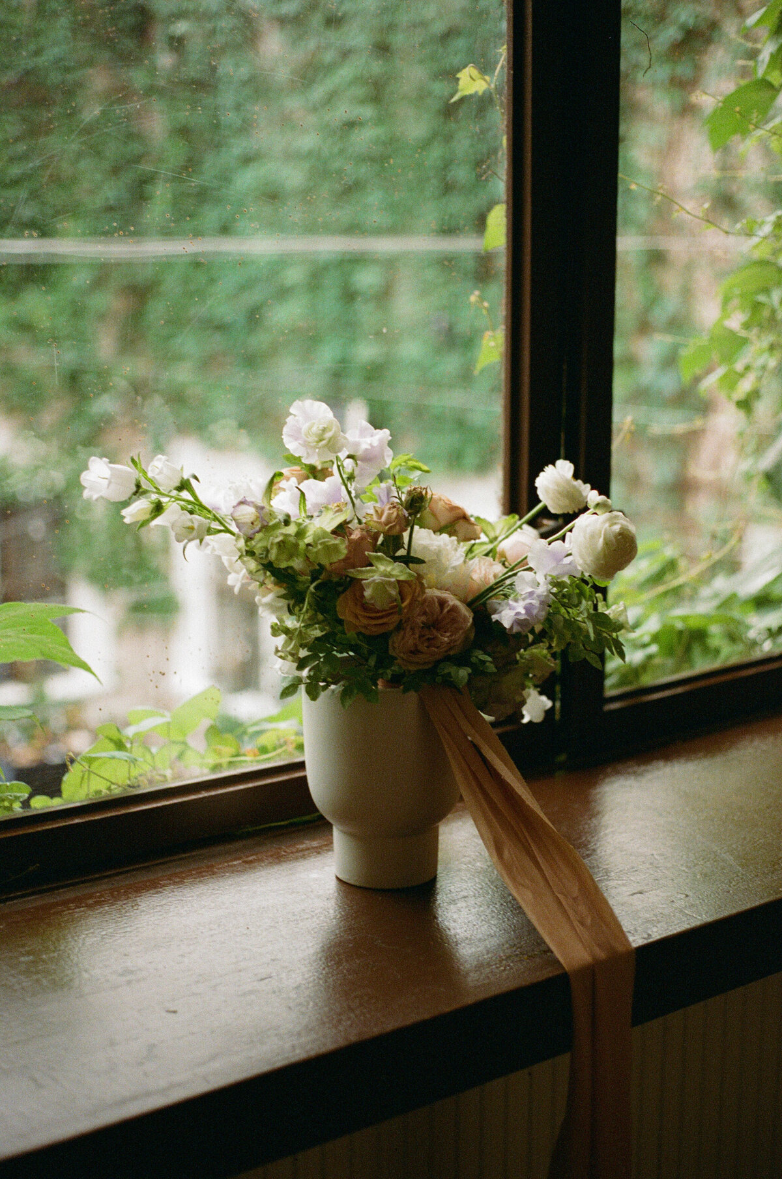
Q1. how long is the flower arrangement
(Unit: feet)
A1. about 1.4 feet

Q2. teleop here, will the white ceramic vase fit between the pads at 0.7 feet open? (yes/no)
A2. yes

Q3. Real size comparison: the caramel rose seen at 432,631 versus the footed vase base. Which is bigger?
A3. the footed vase base

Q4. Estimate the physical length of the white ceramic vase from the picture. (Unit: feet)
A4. about 0.5 feet

